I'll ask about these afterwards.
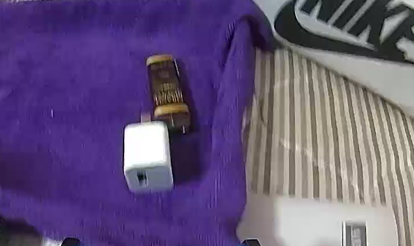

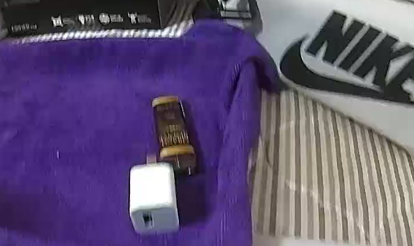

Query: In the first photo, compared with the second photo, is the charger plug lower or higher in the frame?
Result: higher
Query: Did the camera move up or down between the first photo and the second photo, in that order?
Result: up
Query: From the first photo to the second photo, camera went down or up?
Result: up
